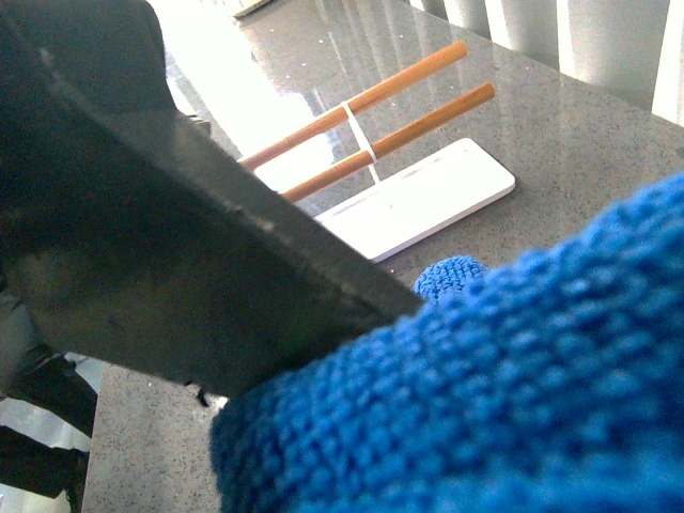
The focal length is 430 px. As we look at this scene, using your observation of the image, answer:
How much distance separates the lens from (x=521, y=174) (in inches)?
18.33

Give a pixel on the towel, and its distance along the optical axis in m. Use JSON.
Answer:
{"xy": [513, 397], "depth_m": 0.045}

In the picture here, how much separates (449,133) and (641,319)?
569mm

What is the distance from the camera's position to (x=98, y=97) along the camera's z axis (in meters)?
0.067

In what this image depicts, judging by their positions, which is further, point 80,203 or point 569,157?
point 569,157

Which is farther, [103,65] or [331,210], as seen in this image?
[331,210]

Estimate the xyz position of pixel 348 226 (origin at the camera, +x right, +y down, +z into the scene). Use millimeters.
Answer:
(8, -44, 521)

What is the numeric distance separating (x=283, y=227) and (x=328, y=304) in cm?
1.4

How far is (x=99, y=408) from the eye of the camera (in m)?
0.496

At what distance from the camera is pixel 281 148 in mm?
434

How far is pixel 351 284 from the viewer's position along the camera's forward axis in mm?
63

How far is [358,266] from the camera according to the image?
0.067 meters

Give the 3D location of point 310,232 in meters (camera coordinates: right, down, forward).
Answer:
(-0.005, -0.005, 0.068)

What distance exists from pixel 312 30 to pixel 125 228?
1.207 m

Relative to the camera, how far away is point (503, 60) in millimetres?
641

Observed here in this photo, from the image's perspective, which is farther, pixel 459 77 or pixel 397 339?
pixel 459 77

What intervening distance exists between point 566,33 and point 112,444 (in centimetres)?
72.0

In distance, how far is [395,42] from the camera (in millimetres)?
857
